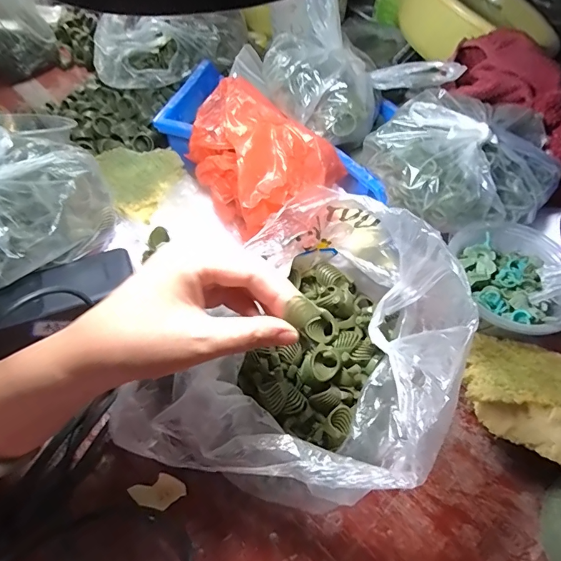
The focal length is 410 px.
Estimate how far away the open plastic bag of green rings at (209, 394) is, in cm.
29.3
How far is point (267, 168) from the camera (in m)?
0.346
